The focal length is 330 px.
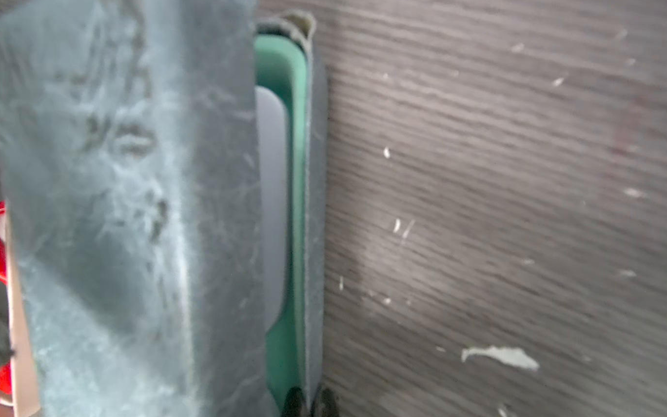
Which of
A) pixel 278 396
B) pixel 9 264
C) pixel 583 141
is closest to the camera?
pixel 583 141

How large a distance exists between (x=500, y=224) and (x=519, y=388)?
1.46 inches

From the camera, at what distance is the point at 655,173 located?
63 mm

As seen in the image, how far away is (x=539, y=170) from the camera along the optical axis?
0.069 meters

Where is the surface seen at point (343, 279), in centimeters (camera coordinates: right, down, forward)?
(0.3, 1.8, 8.9)

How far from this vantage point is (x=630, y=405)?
0.229 ft

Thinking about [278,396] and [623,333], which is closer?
[623,333]

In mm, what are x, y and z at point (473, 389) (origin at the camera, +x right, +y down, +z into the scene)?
(35, 42, 81)

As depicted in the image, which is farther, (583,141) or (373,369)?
(373,369)

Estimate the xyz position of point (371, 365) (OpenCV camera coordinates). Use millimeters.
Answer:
(10, 41, 91)

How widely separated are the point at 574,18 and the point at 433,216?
0.043 m

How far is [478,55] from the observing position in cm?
6.9

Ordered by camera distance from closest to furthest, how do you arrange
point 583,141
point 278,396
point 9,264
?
point 583,141, point 278,396, point 9,264

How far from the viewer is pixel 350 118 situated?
0.081 m

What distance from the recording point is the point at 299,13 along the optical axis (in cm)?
8.0

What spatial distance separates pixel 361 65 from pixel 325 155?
2.1cm

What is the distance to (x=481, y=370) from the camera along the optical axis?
0.262ft

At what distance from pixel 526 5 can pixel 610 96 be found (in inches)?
0.87

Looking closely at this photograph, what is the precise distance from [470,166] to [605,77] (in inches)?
1.05

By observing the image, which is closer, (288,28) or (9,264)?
(288,28)

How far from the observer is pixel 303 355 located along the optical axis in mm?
83

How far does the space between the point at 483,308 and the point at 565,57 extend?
0.167 feet

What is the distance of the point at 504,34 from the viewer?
6.7 cm
